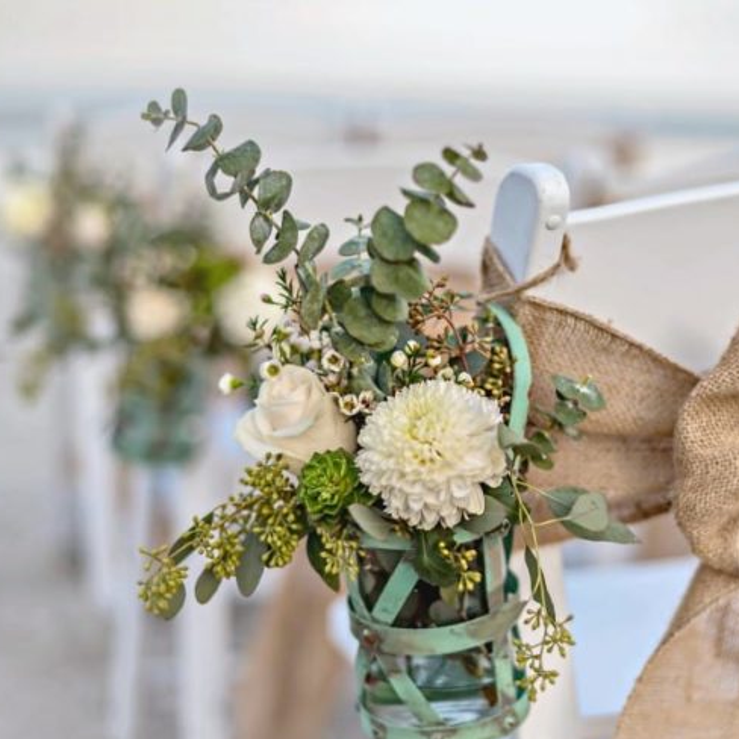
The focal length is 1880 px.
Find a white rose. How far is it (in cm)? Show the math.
Position in the image: (294, 420)
Endpoints: (241, 418), (353, 426)
Size in the image = √((353 - 241)² + (426 - 418)²) = 112 px
Actual size ≈ 6.0 cm
Depth = focal length × actual size / size in the image = 1880 × 6.0 / 112 = 100.7 cm
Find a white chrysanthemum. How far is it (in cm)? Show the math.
Position in the image: (432, 453)
Endpoints: (383, 502), (488, 399)
Size in the image = √((488 - 383)² + (502 - 399)²) = 147 px
Actual size ≈ 7.7 cm
Depth = focal length × actual size / size in the image = 1880 × 7.7 / 147 = 98.5 cm
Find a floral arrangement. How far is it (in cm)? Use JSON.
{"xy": [385, 439], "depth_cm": 97.9}
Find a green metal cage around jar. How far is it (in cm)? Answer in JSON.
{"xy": [442, 657], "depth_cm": 109.1}
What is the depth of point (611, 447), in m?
1.093
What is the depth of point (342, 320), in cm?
100.2
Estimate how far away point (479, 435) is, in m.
0.985
